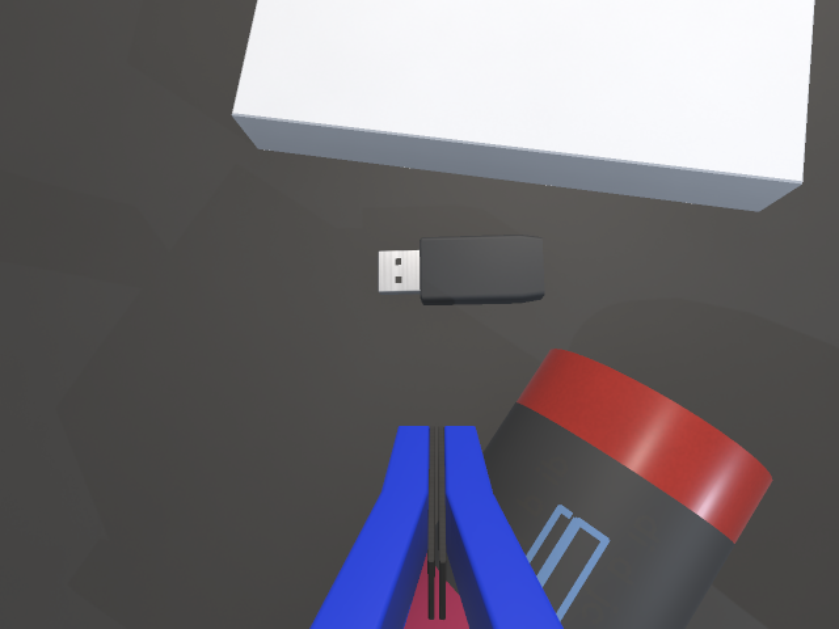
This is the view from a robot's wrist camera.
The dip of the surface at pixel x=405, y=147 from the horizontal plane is 90°.
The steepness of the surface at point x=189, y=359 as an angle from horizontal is 0°.
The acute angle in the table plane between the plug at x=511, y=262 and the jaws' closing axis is 1°.
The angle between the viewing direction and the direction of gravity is 10°.
